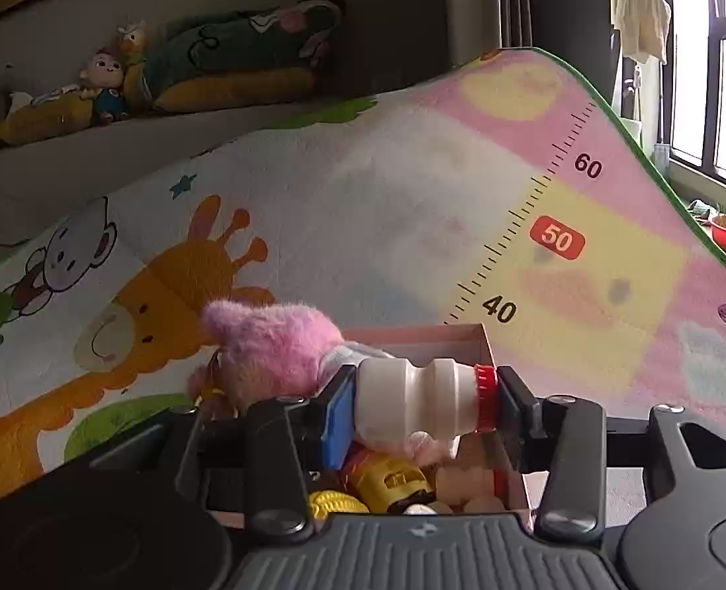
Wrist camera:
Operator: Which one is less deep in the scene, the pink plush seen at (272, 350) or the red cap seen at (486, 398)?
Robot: The red cap.
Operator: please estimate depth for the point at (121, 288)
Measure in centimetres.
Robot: 63.2 cm.
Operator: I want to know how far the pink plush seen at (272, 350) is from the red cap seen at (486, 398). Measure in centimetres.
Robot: 20.0 cm.
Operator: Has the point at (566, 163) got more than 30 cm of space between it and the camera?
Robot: Yep.
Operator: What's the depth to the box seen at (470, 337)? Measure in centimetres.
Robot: 39.6 cm.
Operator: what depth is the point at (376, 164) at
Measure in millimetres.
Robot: 544 mm.
